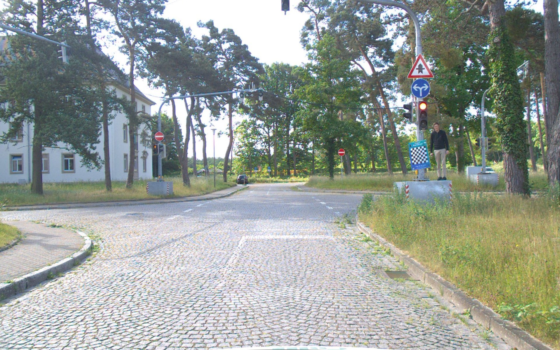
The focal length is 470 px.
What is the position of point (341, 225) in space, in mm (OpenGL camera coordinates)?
(1674, -1473, -13738)

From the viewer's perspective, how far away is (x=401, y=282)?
23.2 ft

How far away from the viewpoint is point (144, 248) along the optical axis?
10.4 metres

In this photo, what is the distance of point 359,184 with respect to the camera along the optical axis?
126ft

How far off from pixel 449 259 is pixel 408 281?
2.34 ft

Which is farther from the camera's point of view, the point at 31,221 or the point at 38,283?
the point at 31,221

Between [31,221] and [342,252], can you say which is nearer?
[342,252]

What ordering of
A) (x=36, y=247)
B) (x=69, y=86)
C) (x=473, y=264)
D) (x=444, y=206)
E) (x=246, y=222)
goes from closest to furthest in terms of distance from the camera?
(x=473, y=264) → (x=36, y=247) → (x=444, y=206) → (x=246, y=222) → (x=69, y=86)

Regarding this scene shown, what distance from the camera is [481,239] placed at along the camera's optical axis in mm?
7552

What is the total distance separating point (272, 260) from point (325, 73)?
39.9 m

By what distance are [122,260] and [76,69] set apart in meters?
21.9

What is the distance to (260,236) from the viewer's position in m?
11.5

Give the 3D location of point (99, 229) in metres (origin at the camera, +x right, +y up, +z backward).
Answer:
(-6.08, -1.79, -15.51)

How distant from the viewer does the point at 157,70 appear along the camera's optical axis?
1327 inches

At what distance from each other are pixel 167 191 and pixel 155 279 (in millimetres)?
24909

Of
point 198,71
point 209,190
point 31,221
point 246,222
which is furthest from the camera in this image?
point 209,190

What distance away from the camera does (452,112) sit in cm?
4462

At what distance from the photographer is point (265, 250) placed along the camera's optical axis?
9.37 m

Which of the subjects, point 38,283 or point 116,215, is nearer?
point 38,283

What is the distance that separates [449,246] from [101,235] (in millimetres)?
10332

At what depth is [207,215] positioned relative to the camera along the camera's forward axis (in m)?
18.2

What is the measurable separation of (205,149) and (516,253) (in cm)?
6260

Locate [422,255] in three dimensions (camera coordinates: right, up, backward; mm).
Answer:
(2366, -1362, -8104)
